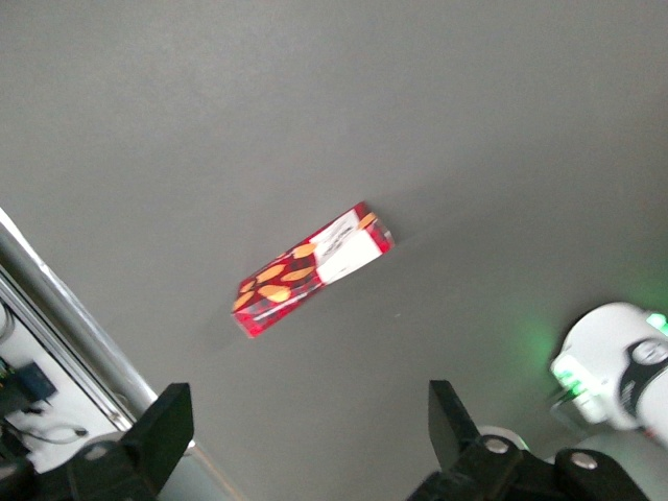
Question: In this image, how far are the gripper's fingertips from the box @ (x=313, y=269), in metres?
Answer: approx. 0.341 m

